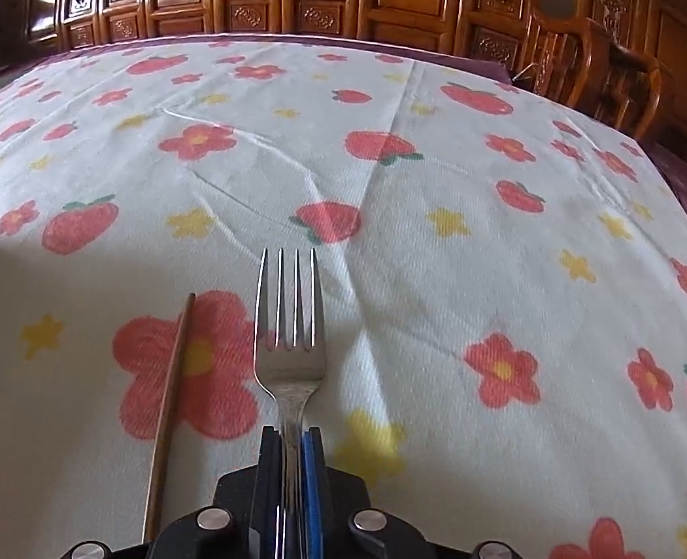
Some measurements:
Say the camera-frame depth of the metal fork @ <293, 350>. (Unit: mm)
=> 146 millimeters.
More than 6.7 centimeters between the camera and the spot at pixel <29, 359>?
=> Yes.
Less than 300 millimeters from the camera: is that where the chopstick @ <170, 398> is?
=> Yes.
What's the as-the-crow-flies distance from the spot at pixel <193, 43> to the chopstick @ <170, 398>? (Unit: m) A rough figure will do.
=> 0.57 meters.
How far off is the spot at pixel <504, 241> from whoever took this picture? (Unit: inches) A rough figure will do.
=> 8 inches.
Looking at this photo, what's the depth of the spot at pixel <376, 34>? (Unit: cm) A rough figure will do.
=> 98 centimeters.
